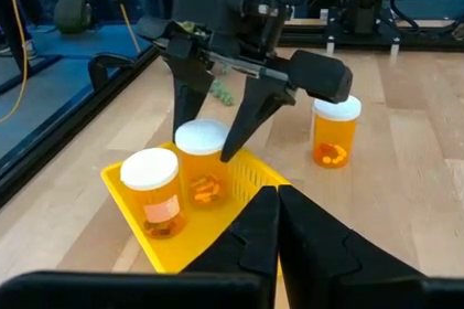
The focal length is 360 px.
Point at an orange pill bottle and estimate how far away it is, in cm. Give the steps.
Pixel: (335, 116)
Edge pixels: (313, 131), (354, 132)
Span in pixels = sqrt((354 - 313)^2 + (132 - 131)^2) = 41 px
True span ≈ 3.9 cm
Distance = focal length * true span / span in pixels = 360 * 3.9 / 41 = 34.2 cm
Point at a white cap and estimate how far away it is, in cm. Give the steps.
Pixel: (149, 168)
Edge pixels: (120, 169), (177, 169)
Span in pixels = 177 - 120 = 57 px
True span ≈ 4.6 cm
Distance = focal length * true span / span in pixels = 360 * 4.6 / 57 = 29.1 cm
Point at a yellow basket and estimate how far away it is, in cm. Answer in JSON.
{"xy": [171, 253], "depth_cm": 29.1}
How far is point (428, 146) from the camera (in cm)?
38.9
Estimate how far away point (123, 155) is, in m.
0.409
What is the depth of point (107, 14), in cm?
348.3
